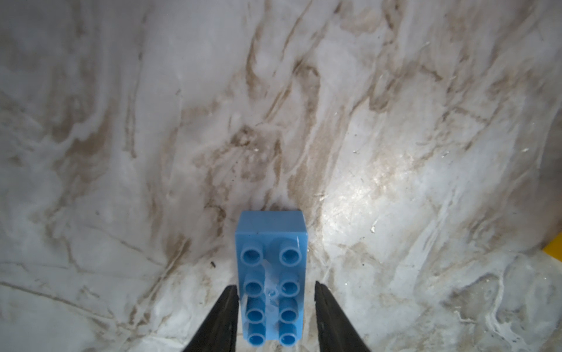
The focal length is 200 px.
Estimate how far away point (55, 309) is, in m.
0.123
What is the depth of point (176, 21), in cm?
7.5
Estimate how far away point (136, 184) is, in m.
0.096
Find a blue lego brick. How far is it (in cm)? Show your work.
Pixel: (272, 235)
Edge pixels: (238, 278), (304, 278)
Size in pixels = 304 - 238 = 66 px
Physical size ≈ 3.0 cm
Distance = focal length × physical size / size in pixels = 200 × 3.0 / 66 = 9.1 cm
